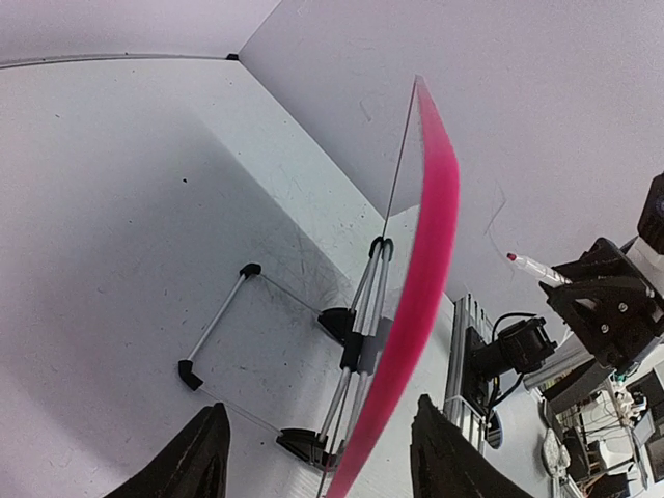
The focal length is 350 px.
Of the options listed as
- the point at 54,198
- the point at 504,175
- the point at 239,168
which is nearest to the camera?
the point at 54,198

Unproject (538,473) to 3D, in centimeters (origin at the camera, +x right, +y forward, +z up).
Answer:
(46.4, 54.8, -49.6)

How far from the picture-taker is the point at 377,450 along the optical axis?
0.336 metres

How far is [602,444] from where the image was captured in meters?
2.282

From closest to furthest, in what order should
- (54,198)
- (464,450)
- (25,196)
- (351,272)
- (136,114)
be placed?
(464,450) → (25,196) → (54,198) → (136,114) → (351,272)

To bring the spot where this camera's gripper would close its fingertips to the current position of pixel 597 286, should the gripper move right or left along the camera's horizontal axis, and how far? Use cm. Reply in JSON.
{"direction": "right", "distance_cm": 17.9}

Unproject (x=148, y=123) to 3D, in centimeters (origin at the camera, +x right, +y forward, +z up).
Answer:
(-21.6, 38.4, 14.7)

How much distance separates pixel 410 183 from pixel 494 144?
0.187 meters

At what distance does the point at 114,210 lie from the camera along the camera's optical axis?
11.38 inches

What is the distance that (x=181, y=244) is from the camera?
32.6 centimetres

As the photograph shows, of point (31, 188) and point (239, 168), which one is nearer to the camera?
point (31, 188)

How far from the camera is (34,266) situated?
20.6cm

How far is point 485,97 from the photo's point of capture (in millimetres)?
577

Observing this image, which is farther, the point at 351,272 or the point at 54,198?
the point at 351,272

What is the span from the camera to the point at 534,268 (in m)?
0.180

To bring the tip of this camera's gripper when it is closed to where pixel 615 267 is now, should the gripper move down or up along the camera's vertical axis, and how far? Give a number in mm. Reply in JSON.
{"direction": "up", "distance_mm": 33}

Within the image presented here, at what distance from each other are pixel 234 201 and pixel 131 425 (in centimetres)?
28.3

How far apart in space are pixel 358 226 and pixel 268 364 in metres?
0.342

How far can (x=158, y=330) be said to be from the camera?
0.849 feet

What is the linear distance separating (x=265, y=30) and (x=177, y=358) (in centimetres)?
69.1

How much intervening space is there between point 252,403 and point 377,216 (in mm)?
481

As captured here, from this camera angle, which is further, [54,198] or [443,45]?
[443,45]

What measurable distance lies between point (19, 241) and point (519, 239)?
77.7 centimetres

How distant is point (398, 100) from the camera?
25.10 inches

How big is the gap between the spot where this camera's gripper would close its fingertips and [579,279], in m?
0.201

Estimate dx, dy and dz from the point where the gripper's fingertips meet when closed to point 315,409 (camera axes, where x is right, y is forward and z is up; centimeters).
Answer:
(-0.7, 22.8, -11.2)

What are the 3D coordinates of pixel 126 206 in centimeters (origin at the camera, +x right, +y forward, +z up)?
(-18.8, 30.1, 3.4)
